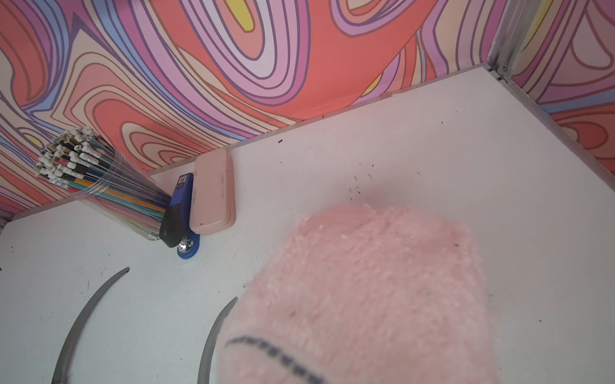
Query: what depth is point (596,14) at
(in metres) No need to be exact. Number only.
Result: 0.33
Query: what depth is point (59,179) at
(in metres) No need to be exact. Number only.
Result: 0.31
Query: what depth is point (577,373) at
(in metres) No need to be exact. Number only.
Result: 0.24
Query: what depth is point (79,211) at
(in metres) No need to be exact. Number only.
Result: 0.55
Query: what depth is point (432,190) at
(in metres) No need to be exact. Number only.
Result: 0.37
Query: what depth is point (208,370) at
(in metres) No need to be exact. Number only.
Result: 0.32
